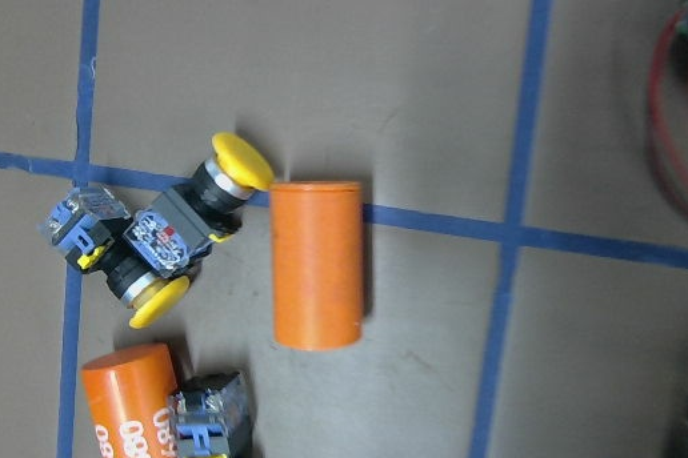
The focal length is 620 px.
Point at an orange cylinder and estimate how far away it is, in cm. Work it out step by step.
Position in the image: (128, 382)
Opposite edges: (98, 440), (168, 424)
Size in pixels = √((168 − 98)² + (440 − 424)²) = 72 px
Physical size ≈ 3.6 cm
Depth = focal length × physical size / size in pixels = 620 × 3.6 / 72 = 31.0 cm
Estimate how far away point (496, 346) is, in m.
0.330
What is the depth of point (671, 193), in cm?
30.6
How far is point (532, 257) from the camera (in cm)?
32.1
